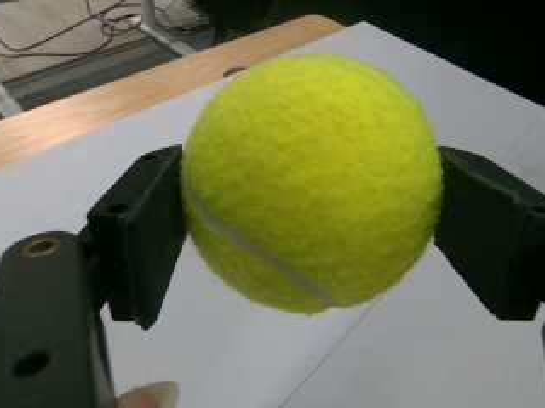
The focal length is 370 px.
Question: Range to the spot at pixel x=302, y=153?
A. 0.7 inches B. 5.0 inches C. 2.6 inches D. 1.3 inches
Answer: C.

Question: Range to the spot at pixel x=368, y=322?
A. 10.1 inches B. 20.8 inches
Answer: A.

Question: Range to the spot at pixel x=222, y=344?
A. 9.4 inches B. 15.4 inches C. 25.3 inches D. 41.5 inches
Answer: A.

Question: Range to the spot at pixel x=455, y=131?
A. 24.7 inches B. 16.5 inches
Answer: B.

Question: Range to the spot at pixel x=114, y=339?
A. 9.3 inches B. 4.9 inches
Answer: A.

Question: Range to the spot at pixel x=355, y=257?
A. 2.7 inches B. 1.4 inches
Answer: A.

